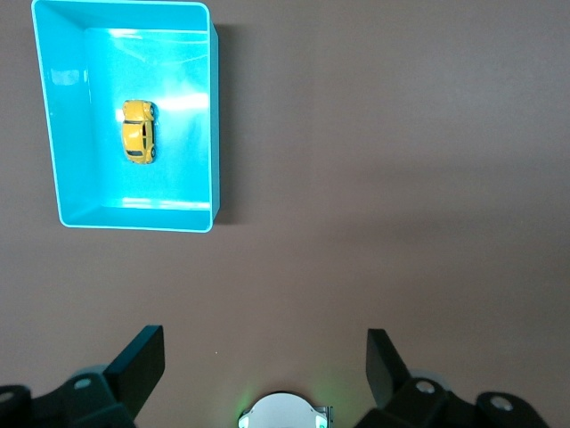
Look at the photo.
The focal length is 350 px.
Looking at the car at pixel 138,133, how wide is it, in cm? approx. 4.8 cm
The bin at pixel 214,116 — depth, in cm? approx. 53.8 cm
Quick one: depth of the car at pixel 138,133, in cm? approx. 56.3 cm
